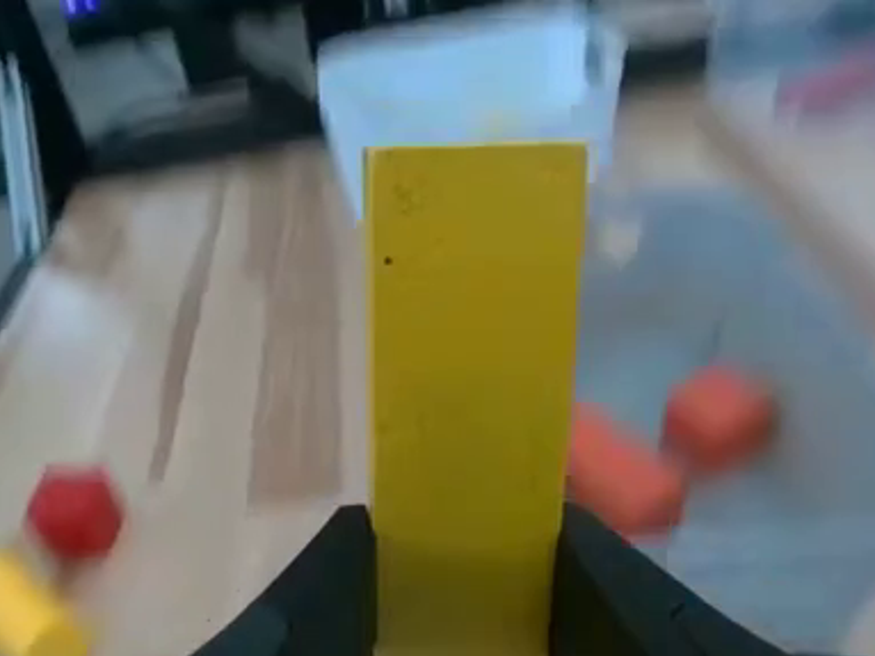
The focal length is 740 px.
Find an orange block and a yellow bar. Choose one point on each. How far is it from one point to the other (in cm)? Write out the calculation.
Orange block: pixel (718, 424), depth ≈ 29.2 cm
Yellow bar: pixel (476, 206), depth ≈ 8.3 cm
Gap across the image ≈ 13.0 cm
Depth gap = 29.2 − 8.3 = 20.9 cm
Distance = √(gap across the image² + depth gap²) = √(13.0² + 20.9²) = 24.6 cm
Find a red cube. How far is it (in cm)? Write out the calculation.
Pixel: (74, 510)
Edges: (28, 513), (122, 513)
Size in the image = 122 − 28 = 94 px
Real size ≈ 3.9 cm
Depth = focal length × real size ÷ size in the image = 740 × 3.9 ÷ 94 = 30.7 cm
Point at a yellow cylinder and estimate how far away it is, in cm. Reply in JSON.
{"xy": [19, 616], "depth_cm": 28.1}
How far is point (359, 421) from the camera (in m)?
0.374
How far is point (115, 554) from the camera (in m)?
0.336
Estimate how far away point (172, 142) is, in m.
0.639
